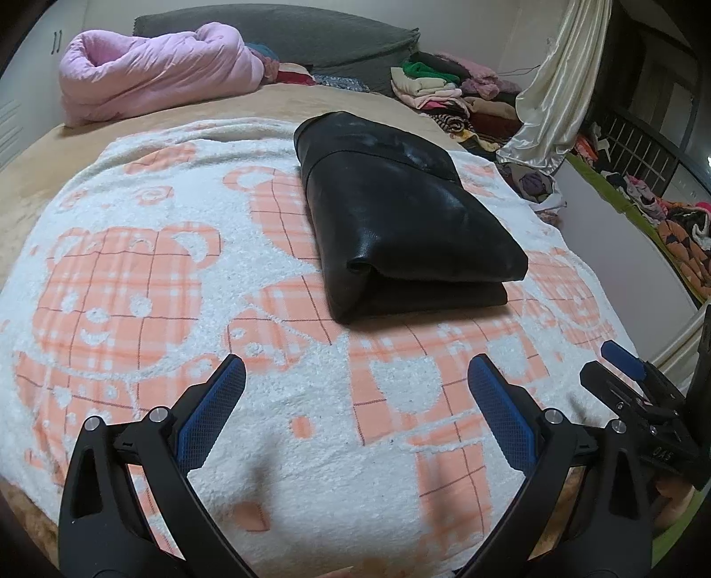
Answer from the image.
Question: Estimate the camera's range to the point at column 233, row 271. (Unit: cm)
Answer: approx. 23.1 centimeters

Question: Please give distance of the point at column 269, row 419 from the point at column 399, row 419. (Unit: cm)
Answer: approx. 8.9 centimeters

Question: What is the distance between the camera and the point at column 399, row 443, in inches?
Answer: approx. 6.4 inches

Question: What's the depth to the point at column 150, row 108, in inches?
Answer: approx. 22.3 inches

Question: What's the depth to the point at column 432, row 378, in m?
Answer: approx. 0.204 meters

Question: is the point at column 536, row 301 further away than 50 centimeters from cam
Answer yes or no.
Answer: no

